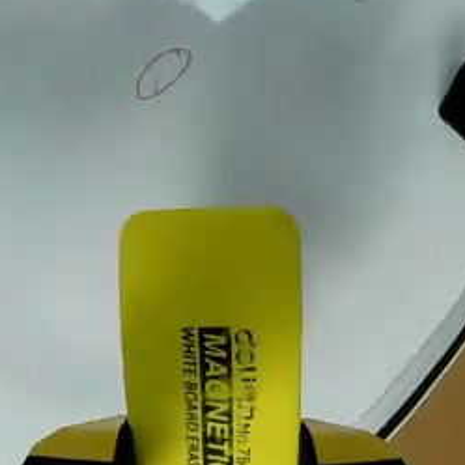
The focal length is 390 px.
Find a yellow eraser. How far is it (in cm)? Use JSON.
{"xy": [208, 277], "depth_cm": 9.5}
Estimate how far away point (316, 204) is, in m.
0.25
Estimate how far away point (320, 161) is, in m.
0.25
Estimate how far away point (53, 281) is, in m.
0.24
